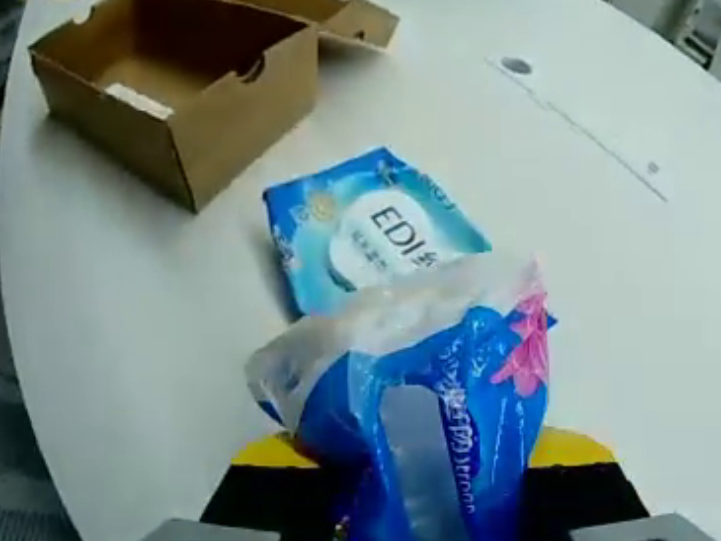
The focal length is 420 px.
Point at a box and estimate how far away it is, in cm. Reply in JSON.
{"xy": [186, 74], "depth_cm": 37.2}
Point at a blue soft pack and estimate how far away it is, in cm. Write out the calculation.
Pixel: (356, 224)
Edge pixels: (280, 257), (446, 197)
Span in pixels = √((446 − 280)² + (257 − 197)²) = 177 px
True span ≈ 11.5 cm
Depth = focal length × true span / span in pixels = 420 × 11.5 / 177 = 27.3 cm
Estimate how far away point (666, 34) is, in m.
2.517
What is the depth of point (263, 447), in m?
0.085
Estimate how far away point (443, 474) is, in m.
0.069
